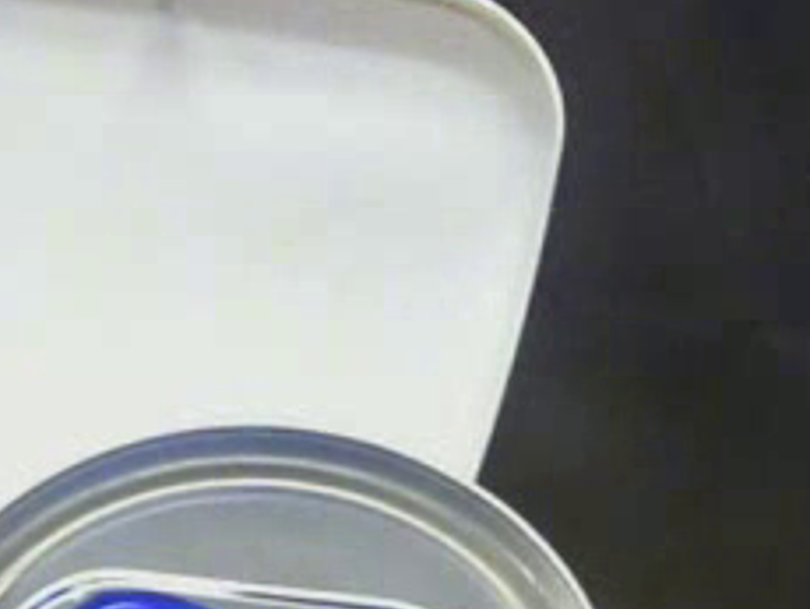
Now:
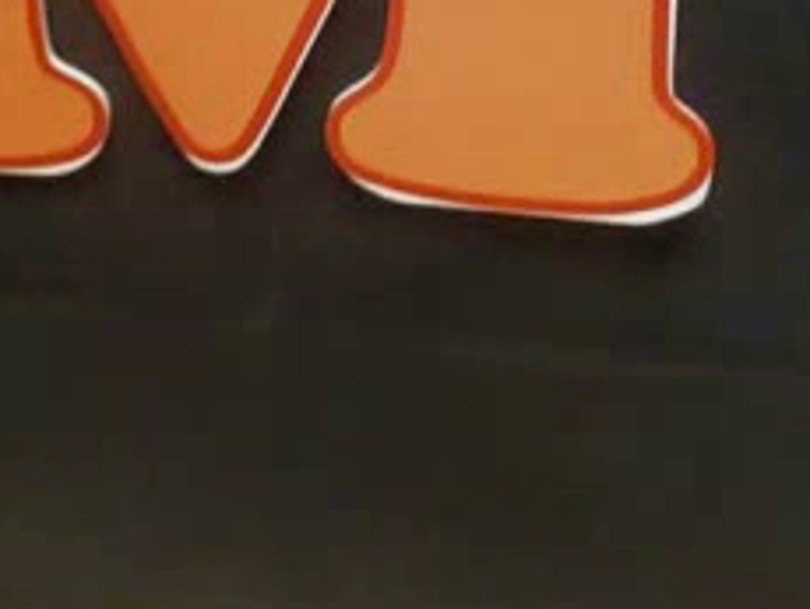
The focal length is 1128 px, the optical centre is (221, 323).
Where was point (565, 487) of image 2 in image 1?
hidden
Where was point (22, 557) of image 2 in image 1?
out of view
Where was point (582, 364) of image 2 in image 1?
hidden
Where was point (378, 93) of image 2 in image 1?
hidden
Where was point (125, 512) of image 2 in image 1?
out of view
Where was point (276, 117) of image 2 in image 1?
hidden
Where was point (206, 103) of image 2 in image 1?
hidden
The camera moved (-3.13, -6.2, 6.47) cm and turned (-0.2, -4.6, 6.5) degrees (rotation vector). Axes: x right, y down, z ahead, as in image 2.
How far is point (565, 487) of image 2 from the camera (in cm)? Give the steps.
In image 1: hidden, so can't triangulate
Depth ≈ 49.0 cm
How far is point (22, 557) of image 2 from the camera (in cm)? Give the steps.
In image 1: out of view, so can't triangulate
Depth ≈ 60.4 cm
